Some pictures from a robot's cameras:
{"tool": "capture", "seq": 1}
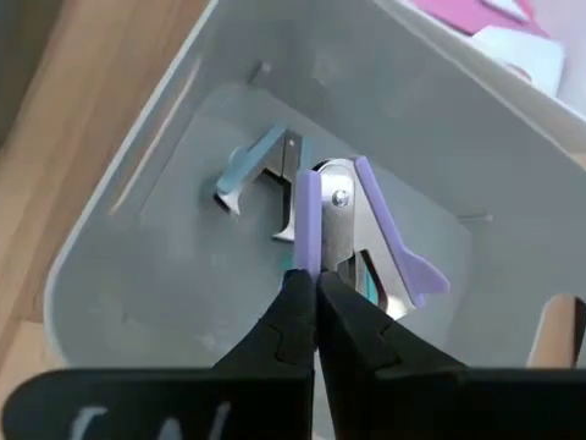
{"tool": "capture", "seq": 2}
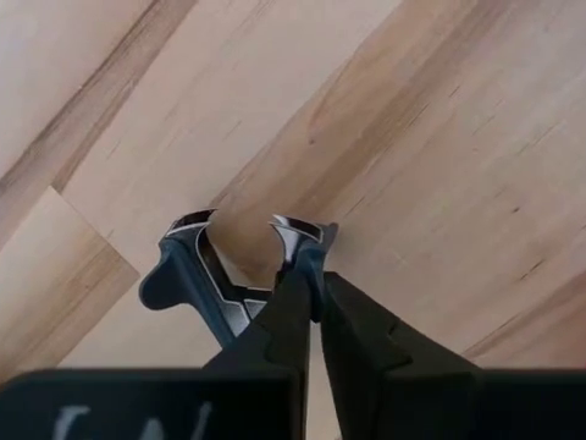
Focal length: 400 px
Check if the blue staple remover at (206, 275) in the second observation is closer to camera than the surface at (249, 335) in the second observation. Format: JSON {"result": false}
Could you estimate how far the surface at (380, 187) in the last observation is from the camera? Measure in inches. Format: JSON {"result_in": 4.7}
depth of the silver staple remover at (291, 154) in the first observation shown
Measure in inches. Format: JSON {"result_in": 7.2}
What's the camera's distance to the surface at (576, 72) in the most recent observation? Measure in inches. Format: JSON {"result_in": 4.2}
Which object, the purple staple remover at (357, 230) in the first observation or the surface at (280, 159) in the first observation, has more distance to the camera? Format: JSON {"result": "surface at (280, 159) in the first observation"}
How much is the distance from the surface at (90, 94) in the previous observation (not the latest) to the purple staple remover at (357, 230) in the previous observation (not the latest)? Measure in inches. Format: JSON {"result_in": 5.0}
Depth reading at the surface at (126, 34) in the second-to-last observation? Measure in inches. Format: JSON {"result_in": 6.8}
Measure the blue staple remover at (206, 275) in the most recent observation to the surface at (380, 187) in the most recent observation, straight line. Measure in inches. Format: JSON {"result_in": 2.3}
